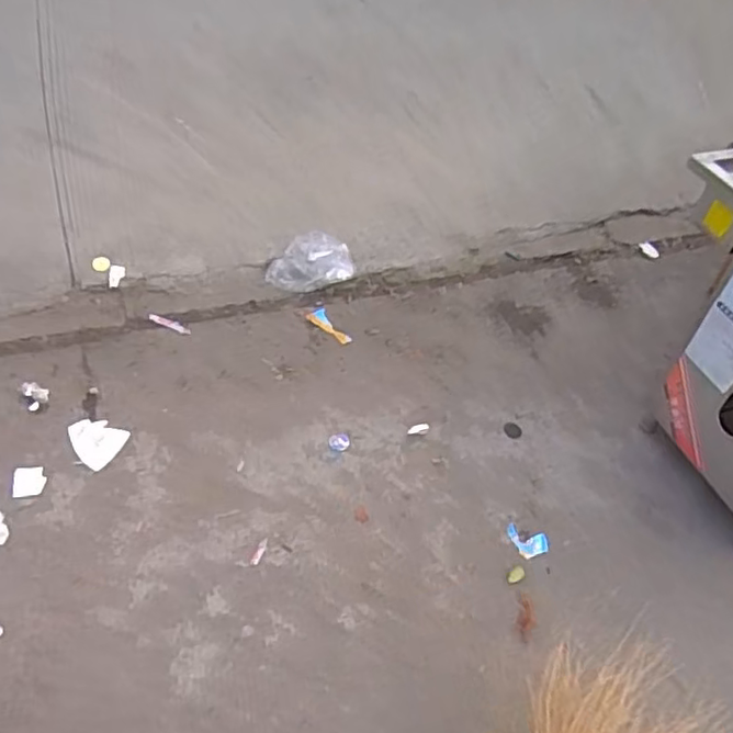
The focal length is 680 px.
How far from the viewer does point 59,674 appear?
1.183 m

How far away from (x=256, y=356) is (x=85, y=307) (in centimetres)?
48.1

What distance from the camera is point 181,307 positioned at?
6.208 ft

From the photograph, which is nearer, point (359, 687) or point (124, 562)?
point (359, 687)

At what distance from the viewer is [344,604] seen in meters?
1.309

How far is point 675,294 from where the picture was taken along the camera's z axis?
2.052 metres

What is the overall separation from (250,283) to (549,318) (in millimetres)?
865

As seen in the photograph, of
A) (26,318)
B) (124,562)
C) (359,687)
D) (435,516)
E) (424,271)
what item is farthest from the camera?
(424,271)

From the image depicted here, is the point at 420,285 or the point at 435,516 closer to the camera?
the point at 435,516

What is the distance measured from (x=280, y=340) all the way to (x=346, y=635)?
0.837m

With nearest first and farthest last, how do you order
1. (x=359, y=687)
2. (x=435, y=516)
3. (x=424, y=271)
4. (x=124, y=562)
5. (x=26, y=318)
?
(x=359, y=687)
(x=124, y=562)
(x=435, y=516)
(x=26, y=318)
(x=424, y=271)

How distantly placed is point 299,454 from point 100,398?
52.0cm

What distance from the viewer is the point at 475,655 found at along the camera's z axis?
4.126 feet

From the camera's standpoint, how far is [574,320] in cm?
199.7

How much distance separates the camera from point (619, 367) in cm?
186.5

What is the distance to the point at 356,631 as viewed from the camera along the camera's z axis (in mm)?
1281

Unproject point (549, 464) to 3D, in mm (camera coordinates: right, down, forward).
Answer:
(432, 232, 1608)

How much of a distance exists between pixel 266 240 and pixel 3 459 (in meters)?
0.944

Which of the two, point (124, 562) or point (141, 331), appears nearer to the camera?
point (124, 562)

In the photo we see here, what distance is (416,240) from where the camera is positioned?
2.171 m

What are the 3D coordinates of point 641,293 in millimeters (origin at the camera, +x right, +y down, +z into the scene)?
(838, -222, 2073)

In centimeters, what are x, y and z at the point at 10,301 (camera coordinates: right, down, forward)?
(-97.1, -17.8, 185.4)

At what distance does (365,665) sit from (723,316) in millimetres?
967
